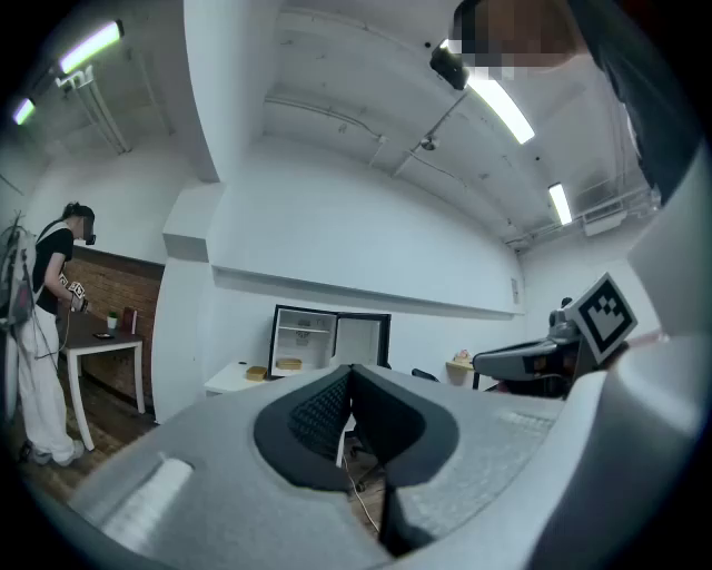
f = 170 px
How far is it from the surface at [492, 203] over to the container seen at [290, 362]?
3.63 m
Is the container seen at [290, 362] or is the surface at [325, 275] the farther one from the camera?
the surface at [325, 275]
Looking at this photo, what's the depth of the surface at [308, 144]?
1.63 m
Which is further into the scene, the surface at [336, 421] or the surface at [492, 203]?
the surface at [492, 203]
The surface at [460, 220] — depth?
2.45 m
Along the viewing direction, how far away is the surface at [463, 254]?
2.30 m
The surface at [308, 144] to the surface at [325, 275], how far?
1.64 m
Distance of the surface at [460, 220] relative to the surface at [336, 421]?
3.16 m
